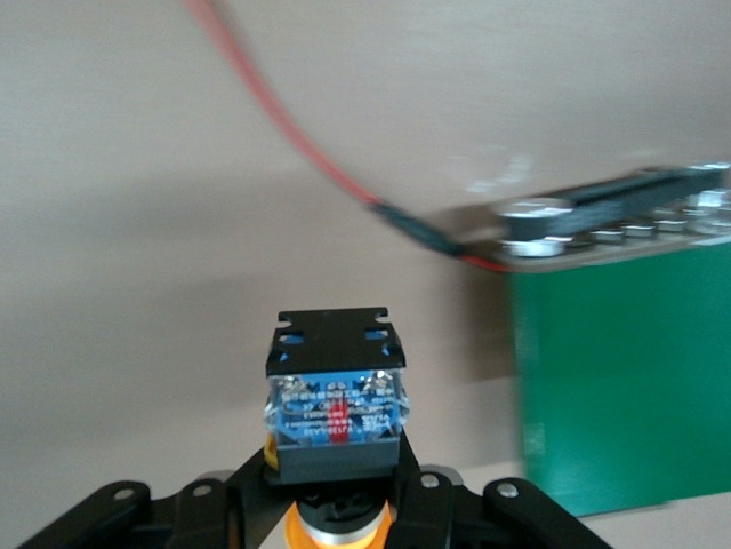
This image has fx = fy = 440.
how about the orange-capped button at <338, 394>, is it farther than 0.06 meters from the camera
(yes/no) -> yes
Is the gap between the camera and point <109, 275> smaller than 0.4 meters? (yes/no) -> yes
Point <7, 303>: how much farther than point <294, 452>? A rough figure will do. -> 0.14 meters
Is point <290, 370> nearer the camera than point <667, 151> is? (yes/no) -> yes
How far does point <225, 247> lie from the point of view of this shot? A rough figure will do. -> 0.25 meters
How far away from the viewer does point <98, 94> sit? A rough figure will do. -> 0.22 meters
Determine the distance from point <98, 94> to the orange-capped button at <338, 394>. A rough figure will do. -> 0.21 meters
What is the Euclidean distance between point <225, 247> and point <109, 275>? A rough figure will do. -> 0.07 meters
